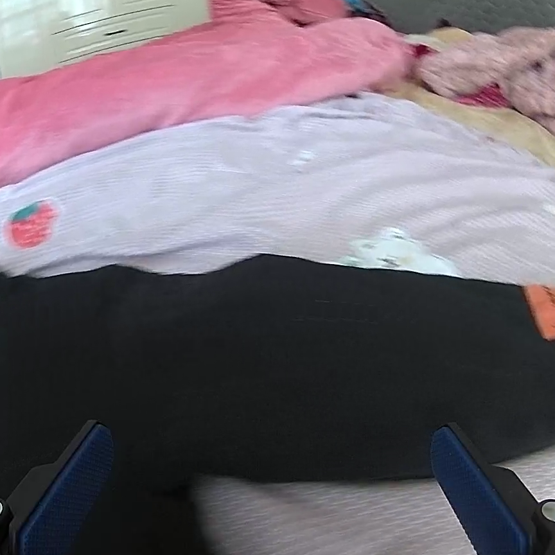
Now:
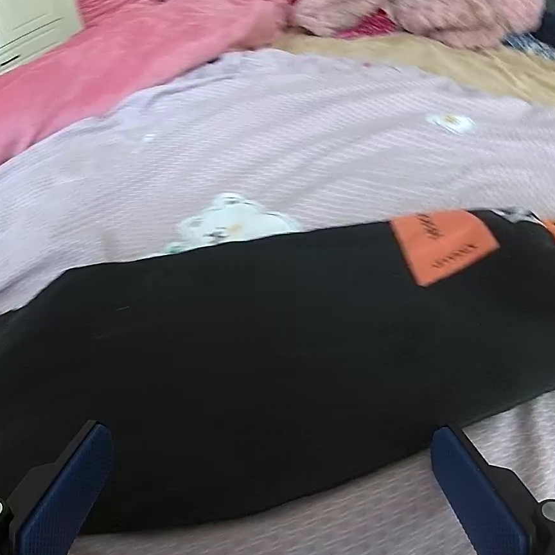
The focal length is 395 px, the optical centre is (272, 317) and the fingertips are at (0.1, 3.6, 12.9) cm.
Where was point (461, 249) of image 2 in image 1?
out of view
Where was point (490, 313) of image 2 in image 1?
out of view
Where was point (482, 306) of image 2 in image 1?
out of view
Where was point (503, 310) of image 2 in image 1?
out of view
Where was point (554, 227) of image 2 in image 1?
out of view
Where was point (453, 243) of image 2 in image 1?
out of view
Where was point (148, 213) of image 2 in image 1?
[320, 224]
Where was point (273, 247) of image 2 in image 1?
[442, 284]
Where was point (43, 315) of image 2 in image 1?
[236, 288]
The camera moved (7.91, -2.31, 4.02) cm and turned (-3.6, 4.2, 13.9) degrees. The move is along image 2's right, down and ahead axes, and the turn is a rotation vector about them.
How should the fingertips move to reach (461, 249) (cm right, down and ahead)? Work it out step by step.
Same point in image 1: out of view, so can't triangulate
Estimated depth ≈ 16.0 cm
Right of the camera ≈ 8.4 cm
Down from the camera ≈ -3.0 cm
From the fingertips = (right, down, depth) - fingertips = (8.4, -3.0, 16.0) - (0.1, 3.6, 12.9) = (8.3, -6.6, 3.1) cm
Between the fingers? no
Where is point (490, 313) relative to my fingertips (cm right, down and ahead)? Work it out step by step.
Same point in image 1: out of view, so can't triangulate
Estimated depth ≈ 13.7 cm
Right of the camera ≈ 8.5 cm
Down from the camera ≈ -0.2 cm
From the fingertips = (right, down, depth) - fingertips = (8.5, -0.2, 13.7) - (0.1, 3.6, 12.9) = (8.4, -3.8, 0.8) cm
Between the fingers? no
